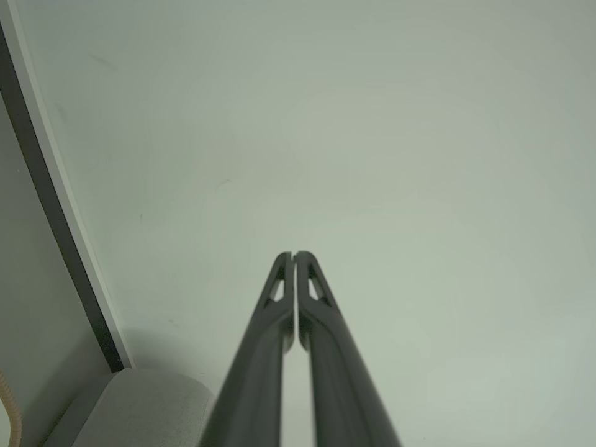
Say the depth of pixel (575,365). Report lengths in cm. Roughly is fine. Leave out the unit. Answer: 81
If you stretched a string from pixel (135,415) straight to pixel (246,121), how long would it be? Report lengths in cm. Roughly is fine. Leave out the unit. Answer: 61
What depth does the camera see pixel (431,276) at? Report lengths in cm. Roughly is fine. Leave out the unit. Answer: 69
Estimate, in the real 3D scene, the distance from pixel (318,33) to pixel (575,365). Report lengths in cm. Roughly is fine. Leave out the unit. Answer: 106
